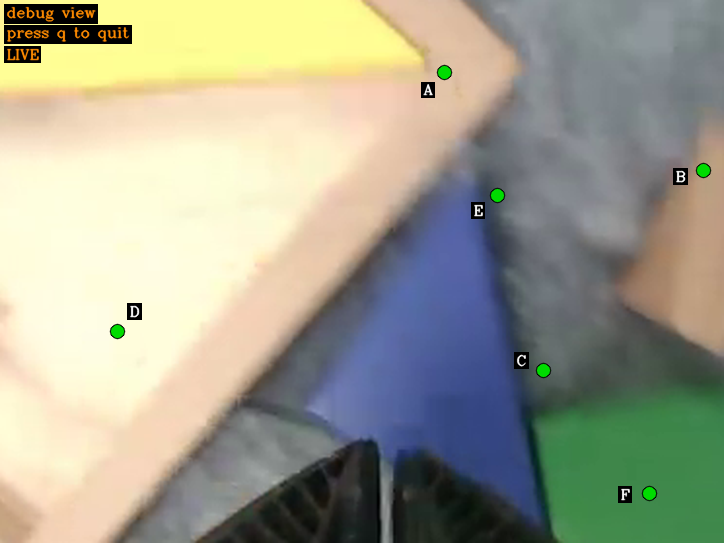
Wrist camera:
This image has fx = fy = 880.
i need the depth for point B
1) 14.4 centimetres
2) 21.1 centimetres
1
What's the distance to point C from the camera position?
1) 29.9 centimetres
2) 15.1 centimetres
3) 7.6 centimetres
2
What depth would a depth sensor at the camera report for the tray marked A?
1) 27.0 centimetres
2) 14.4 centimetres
2
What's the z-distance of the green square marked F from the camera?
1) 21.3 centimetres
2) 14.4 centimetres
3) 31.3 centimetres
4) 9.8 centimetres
2
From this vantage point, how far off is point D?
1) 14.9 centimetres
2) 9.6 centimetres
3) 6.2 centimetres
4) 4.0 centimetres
1
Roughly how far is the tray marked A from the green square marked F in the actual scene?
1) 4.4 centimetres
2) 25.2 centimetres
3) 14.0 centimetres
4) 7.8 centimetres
4
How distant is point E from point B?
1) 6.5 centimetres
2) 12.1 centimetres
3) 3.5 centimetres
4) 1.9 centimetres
3
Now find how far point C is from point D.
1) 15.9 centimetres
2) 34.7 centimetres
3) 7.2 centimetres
3
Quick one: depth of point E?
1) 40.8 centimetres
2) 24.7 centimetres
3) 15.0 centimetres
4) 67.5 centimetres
3
